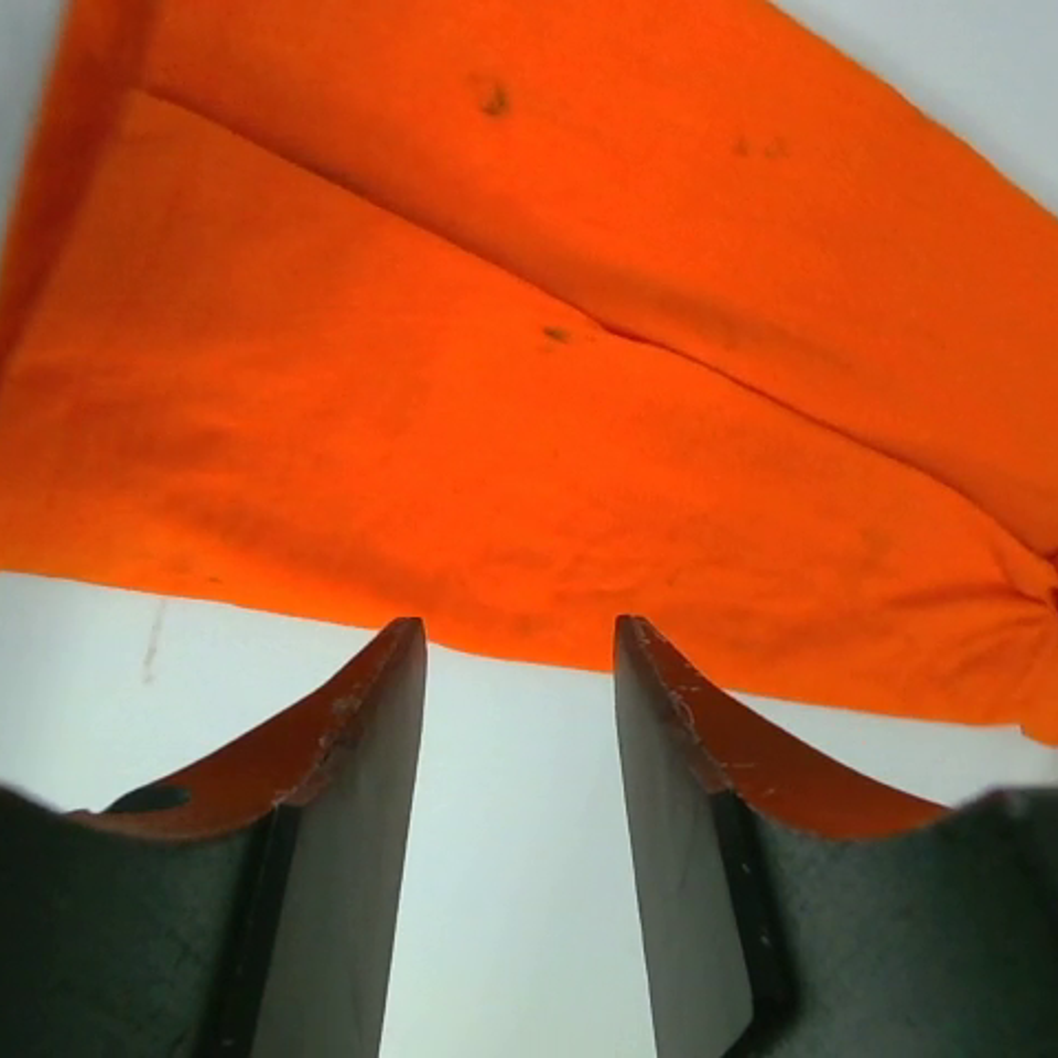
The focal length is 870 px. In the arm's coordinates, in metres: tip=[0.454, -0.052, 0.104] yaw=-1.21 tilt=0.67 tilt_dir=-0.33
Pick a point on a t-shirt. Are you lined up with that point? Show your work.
T-shirt: at (585, 375)
Spot straight below the gripper: (361, 480)
Offset right in the picture ≈ 0.064 m
Offset up in the picture ≈ 0.021 m
Picture right, in the arm's axes = (cos(yaw), sin(yaw)) = (cos(-1.21), sin(-1.21)) = (0.353, -0.936)
Picture up, in the arm's axes = (-sin(yaw), cos(yaw)) = (0.936, 0.353)
Move = offset right * picture right + offset up * picture up = 0.064 * (0.353, -0.936) + 0.021 * (0.936, 0.353) = (0.042, -0.052) m
Target = tip + move = (0.454, -0.052) + (0.042, -0.052) = (0.496, -0.104) m
Distance to move = sqrt(0.042^2 + (-0.052)^2) = 0.067 m
Lined up (within 0.02 m)? 0.067 >= 0.02, so no
